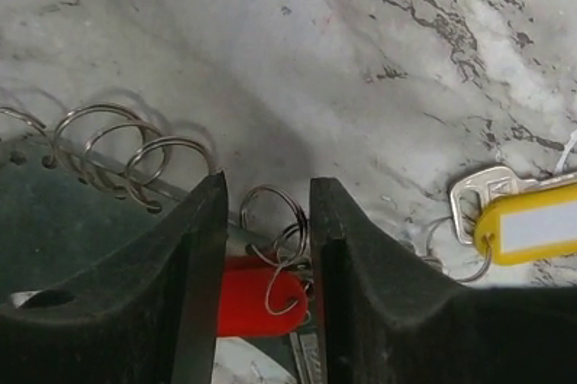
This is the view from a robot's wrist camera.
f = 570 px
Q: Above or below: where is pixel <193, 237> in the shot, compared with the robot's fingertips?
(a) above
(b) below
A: b
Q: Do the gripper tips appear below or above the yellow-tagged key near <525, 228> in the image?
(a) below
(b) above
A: b
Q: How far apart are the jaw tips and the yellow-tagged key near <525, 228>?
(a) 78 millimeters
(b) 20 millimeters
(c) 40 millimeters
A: a
